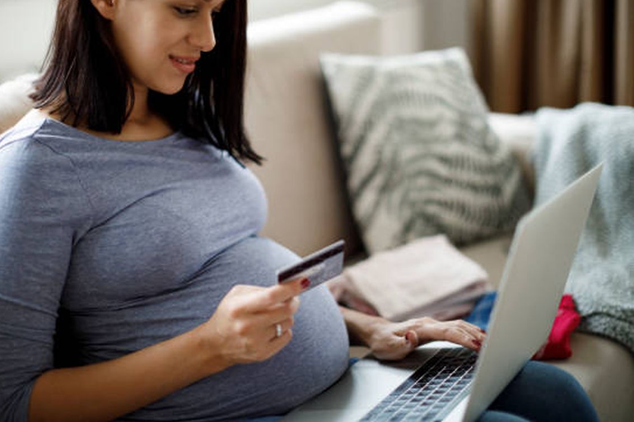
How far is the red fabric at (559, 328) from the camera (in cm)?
144.9
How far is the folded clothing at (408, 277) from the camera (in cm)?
162.7
